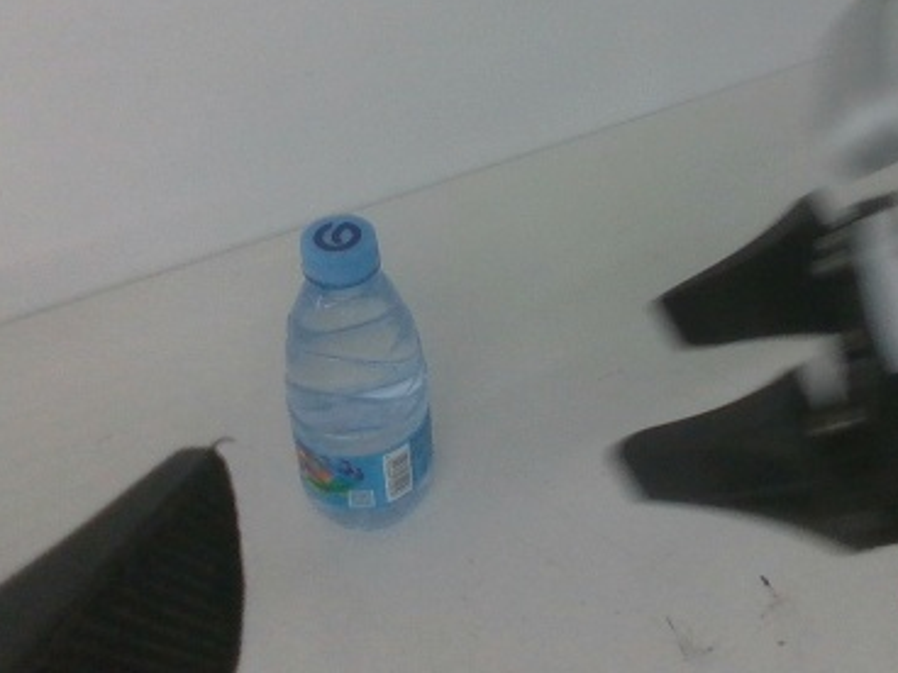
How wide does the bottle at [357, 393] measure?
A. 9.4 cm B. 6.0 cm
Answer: B.
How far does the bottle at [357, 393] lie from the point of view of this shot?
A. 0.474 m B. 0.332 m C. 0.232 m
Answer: A.
